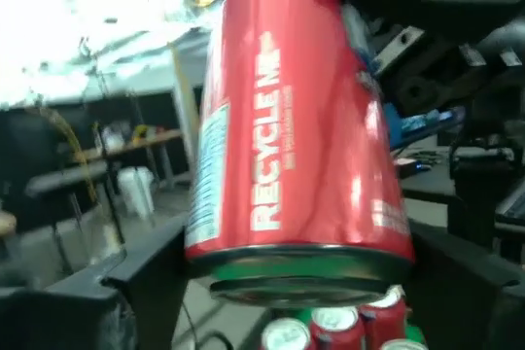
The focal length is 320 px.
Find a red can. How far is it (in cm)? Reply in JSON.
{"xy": [299, 239], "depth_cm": 7.0}
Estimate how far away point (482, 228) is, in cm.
52.3
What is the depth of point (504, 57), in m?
0.201
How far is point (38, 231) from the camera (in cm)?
299.6
